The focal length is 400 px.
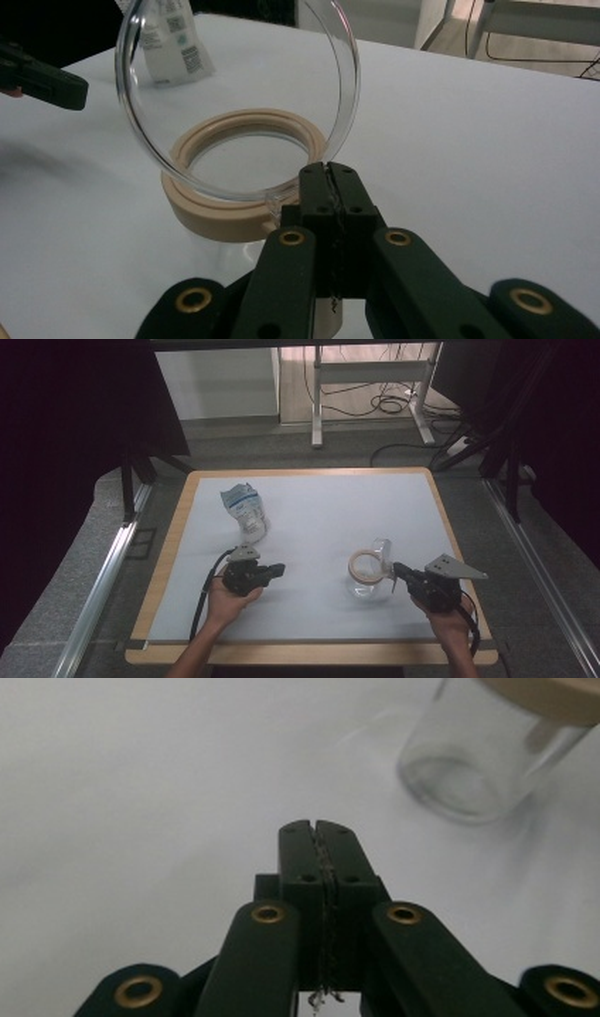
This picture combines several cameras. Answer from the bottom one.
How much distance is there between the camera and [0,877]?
150mm

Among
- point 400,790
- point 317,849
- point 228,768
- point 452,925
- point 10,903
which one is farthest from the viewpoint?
point 400,790

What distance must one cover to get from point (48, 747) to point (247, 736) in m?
0.11

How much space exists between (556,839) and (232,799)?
0.701 feet

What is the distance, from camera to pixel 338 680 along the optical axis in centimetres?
31.9

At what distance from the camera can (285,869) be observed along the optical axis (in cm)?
9.1

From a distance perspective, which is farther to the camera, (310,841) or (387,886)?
(387,886)

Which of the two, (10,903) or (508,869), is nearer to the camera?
(10,903)

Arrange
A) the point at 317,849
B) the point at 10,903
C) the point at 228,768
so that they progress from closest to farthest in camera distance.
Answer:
the point at 317,849, the point at 10,903, the point at 228,768

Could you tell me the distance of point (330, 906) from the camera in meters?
0.09

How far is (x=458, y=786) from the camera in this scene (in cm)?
22.8

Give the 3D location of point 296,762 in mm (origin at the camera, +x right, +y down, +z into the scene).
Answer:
(-2, -51, 241)

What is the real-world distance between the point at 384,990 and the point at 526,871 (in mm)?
200

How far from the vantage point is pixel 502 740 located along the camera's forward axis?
7.98 inches

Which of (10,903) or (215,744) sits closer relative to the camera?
(10,903)

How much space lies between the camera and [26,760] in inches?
7.42

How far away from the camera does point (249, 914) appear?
0.08 meters

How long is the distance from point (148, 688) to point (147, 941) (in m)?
0.17

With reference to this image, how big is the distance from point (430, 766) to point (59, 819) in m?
0.20

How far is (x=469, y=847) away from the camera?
23.6 centimetres

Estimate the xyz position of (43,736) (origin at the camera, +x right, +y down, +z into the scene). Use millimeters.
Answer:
(-134, -57, 201)

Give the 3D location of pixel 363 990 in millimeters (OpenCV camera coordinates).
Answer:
(13, 30, 82)

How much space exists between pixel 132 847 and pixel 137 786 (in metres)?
0.04
